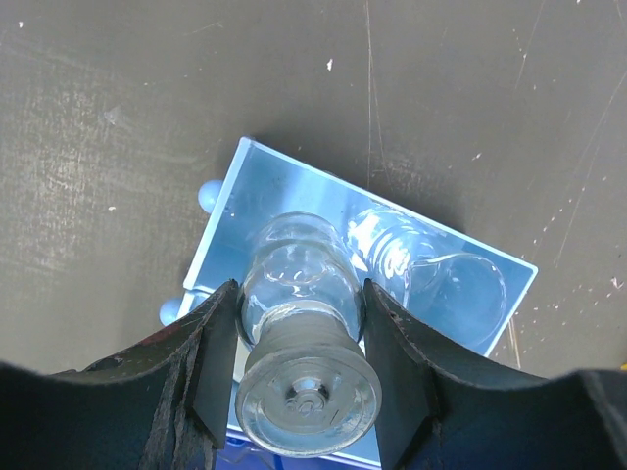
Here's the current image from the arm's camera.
**Question:** What's the as-the-crow-flies distance from pixel [501, 268] to pixel [459, 363]?
A) 0.073 m
B) 0.156 m
**Answer:** B

**Question:** What's the as-the-crow-flies distance from pixel [199, 365] to pixel [164, 175]?
A) 0.090 m
B) 0.181 m
C) 0.022 m
D) 0.045 m
**Answer:** B

**Question:** What's the as-the-crow-flies distance from pixel [42, 350] to pixel [180, 193]?
A) 0.322 m
B) 0.033 m
C) 0.150 m
D) 0.070 m
**Answer:** C

**Question:** Which is nearer to the camera, would you say: pixel [180, 193] or pixel [214, 185]?
A) pixel [214, 185]
B) pixel [180, 193]
**Answer:** A

**Question:** Of pixel [199, 365] and pixel [164, 175], which has the smaller depth?
A) pixel [199, 365]
B) pixel [164, 175]
**Answer:** A

**Question:** Depth-wise, which is further back, pixel [42, 350] or pixel [459, 363]?
A) pixel [459, 363]
B) pixel [42, 350]
**Answer:** B

